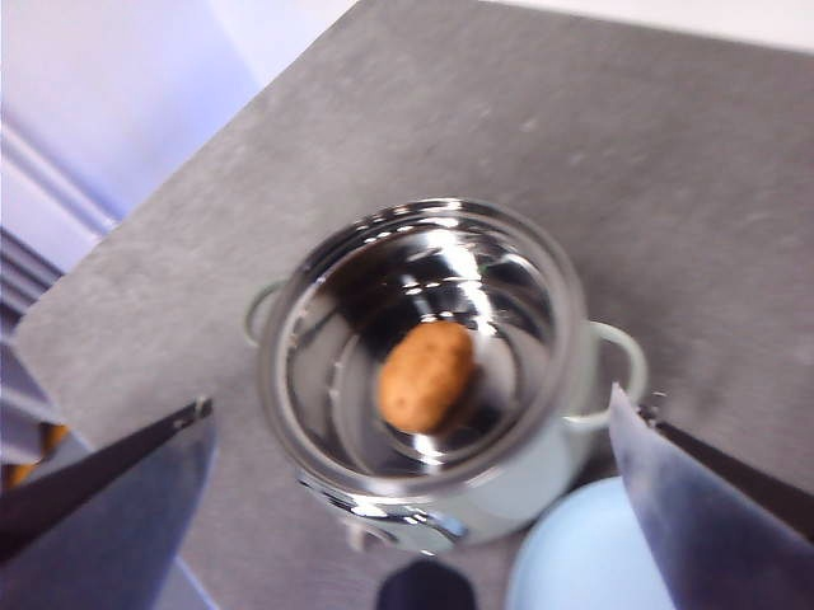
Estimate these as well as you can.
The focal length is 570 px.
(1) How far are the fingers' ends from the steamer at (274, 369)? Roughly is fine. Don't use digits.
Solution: thirty-one centimetres
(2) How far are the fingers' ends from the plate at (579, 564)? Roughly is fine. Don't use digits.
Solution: thirty-four centimetres
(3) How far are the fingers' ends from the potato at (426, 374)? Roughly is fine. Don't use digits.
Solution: twenty-nine centimetres
